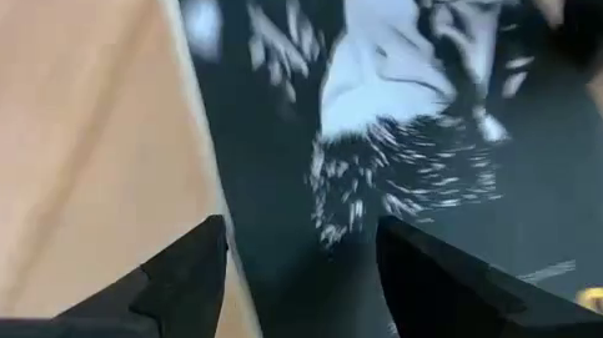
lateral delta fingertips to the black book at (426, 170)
3.9 cm right.
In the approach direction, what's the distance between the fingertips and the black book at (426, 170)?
About 2.7 cm.
